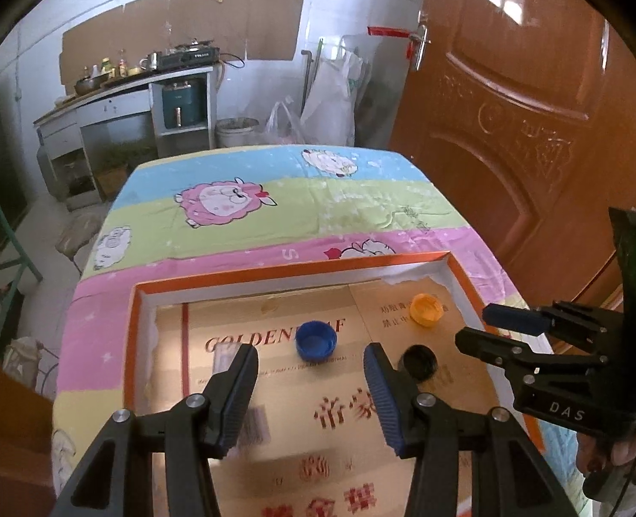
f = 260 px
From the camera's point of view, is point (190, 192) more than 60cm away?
no
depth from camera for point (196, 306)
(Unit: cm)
20.3cm
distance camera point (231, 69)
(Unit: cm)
134.0cm
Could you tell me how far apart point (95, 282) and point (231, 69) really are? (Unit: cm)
175.7cm
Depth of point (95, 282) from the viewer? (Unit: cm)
20.0cm
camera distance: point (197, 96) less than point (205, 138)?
yes
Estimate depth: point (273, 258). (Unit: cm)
25.6cm
